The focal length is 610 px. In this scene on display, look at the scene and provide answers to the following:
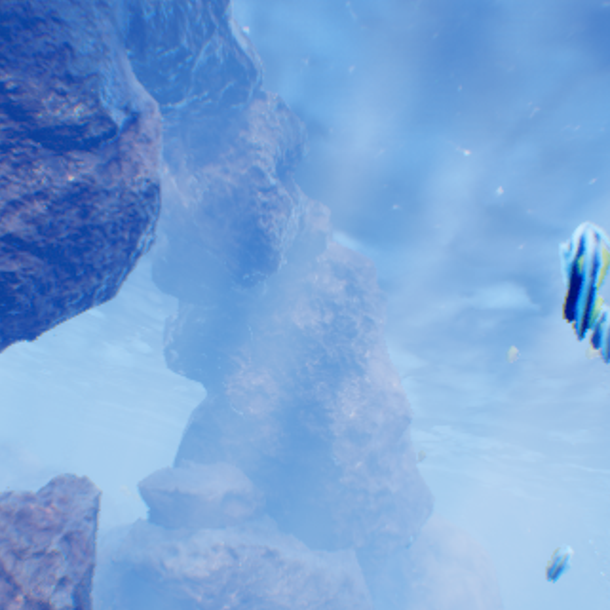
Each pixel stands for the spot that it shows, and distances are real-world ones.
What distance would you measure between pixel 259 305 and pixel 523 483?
125 feet

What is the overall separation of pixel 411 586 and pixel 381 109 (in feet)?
64.4

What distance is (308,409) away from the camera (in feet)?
60.9

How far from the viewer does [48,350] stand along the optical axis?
43.7 metres

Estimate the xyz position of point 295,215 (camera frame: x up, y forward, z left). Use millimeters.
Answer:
(2191, 15868, 278)

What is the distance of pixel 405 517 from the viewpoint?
22498 mm

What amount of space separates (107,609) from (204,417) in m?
6.64

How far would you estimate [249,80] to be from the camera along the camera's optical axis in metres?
12.6

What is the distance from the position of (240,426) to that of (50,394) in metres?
50.6

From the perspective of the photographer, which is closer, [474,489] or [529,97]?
[529,97]

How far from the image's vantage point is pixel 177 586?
14957 millimetres

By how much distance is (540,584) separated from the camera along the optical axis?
48.3 metres

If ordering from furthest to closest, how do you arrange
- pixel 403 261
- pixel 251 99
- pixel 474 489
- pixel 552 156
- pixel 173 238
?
pixel 474 489, pixel 403 261, pixel 173 238, pixel 552 156, pixel 251 99

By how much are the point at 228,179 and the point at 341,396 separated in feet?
26.1

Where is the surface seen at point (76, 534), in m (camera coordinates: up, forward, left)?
(-3.08, 7.72, 3.05)

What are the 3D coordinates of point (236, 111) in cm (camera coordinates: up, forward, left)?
(411, 1368, 152)

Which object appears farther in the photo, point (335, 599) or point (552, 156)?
point (335, 599)

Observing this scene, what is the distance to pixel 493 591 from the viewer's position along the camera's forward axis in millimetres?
26350

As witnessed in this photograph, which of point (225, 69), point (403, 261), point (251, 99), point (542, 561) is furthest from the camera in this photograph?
point (542, 561)

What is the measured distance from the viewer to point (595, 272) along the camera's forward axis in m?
3.26

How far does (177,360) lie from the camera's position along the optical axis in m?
20.6

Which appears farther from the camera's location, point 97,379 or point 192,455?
point 97,379

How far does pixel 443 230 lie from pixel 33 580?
45.9 ft
